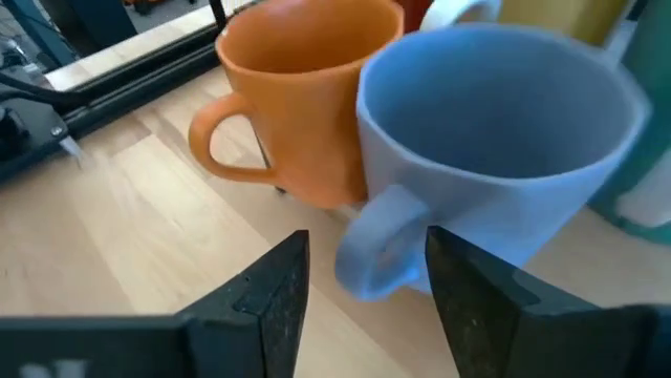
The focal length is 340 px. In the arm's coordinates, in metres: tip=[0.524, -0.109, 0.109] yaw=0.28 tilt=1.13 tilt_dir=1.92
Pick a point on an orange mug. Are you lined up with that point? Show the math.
Orange mug: pixel (297, 45)
Going straight down, the gripper lands at: (368, 248)
Offset right in the picture ≈ -0.029 m
Offset up in the picture ≈ 0.117 m
Picture right, in the arm's axes = (cos(yaw), sin(yaw)) = (cos(0.28), sin(0.28)) = (0.961, 0.276)
Picture up, in the arm's axes = (-sin(yaw), cos(yaw)) = (-0.276, 0.961)
Move = offset right × picture right + offset up × picture up = -0.029 × (0.961, 0.276) + 0.117 × (-0.276, 0.961) = (-0.060, 0.104) m
Goal = tip + move = (0.524, -0.109) + (-0.060, 0.104) = (0.464, -0.005) m
Length of the move = √((-0.060)² + 0.104²) = 0.120 m
Lined up (within 0.02 m)? 0.120 ≥ 0.02, so no
